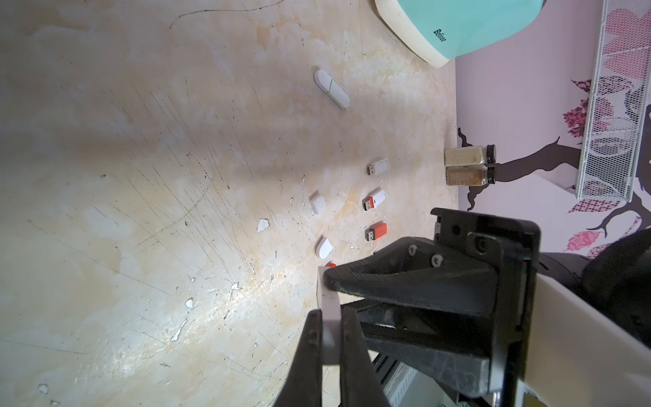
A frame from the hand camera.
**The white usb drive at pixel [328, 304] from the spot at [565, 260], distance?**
178 mm

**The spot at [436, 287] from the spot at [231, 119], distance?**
189 mm

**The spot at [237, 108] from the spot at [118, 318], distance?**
164 mm

